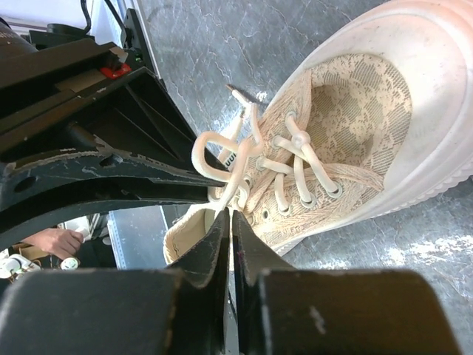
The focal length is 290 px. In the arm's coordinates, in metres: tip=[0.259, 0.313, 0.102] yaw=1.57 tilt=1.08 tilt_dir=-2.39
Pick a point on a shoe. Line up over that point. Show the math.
Shoe: pixel (360, 138)
Going straight down, the gripper lands at: (275, 208)
Error right in the image ≈ 0.036 m
Error up in the image ≈ 0.041 m
Image right, in the arm's axes = (cos(yaw), sin(yaw)) = (cos(1.57), sin(1.57)) = (0.001, 1.000)
Image up, in the arm's axes = (-sin(yaw), cos(yaw)) = (-1.000, 0.001)
Move = error right × image right + error up × image up = 0.036 × (0.001, 1.000) + 0.041 × (-1.000, 0.001) = (-0.041, 0.036) m
Goal = tip + move = (0.259, 0.313) + (-0.041, 0.036) = (0.218, 0.349) m
Length of the move = √((-0.041)² + 0.036²) = 0.055 m
Already lined up (within 0.02 m)? 0.055 ≥ 0.02, so no
